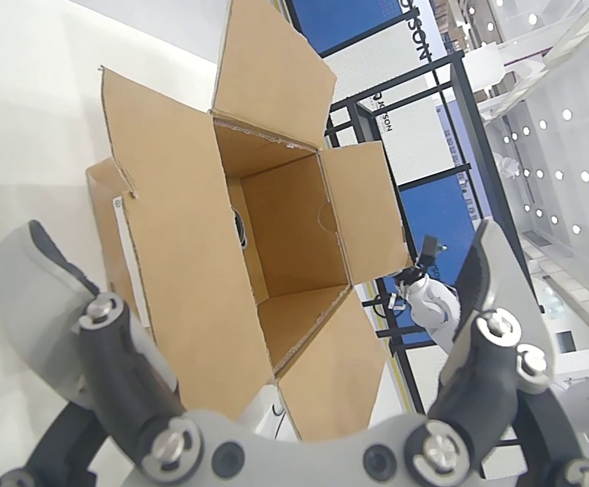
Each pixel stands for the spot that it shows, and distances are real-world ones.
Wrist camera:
spatial distance the spot at (303, 336) to the spot at (503, 411):
325 millimeters
sensor-to-spot at (503, 411) distance:
71 millimeters
the spot at (410, 6) z distance from camera:
2710 millimeters
the spot at (303, 336) vs the spot at (299, 103) closest:
the spot at (303, 336)
the spot at (233, 246) → the spot at (410, 6) length:
3277 millimeters
range to the spot at (233, 246):
282 millimeters
